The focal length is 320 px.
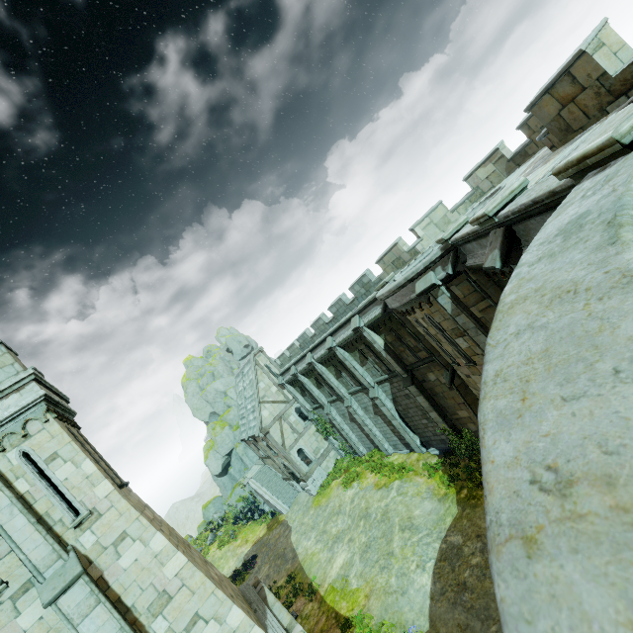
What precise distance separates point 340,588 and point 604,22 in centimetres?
2269

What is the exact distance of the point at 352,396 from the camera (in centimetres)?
2445

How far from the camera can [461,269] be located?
387 inches

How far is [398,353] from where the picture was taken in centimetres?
1859

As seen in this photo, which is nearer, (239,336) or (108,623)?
(108,623)

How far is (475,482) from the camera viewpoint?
16.0 metres

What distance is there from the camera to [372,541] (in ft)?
57.0

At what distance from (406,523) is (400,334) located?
990 centimetres

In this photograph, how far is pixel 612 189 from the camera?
2496 mm

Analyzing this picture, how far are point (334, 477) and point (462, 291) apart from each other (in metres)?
22.7

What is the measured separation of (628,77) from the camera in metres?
6.22

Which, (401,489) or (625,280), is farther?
(401,489)

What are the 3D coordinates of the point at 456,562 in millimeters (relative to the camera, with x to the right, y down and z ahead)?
(5814, 10211, 13148)

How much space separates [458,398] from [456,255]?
1024cm

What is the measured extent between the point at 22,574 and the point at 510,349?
11.9 m

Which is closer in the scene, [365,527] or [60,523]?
[60,523]

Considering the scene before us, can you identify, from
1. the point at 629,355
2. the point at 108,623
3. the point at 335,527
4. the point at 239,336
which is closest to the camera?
the point at 629,355

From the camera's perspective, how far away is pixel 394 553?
50.9 ft

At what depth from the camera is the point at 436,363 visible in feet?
55.7

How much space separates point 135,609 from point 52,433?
16.8 ft

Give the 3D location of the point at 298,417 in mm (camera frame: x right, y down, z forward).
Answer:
(-1770, 9805, 30609)

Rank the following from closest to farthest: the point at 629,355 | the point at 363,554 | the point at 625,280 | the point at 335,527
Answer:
the point at 629,355
the point at 625,280
the point at 363,554
the point at 335,527

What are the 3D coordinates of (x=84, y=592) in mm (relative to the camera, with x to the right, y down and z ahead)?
(-5576, 6646, 7609)
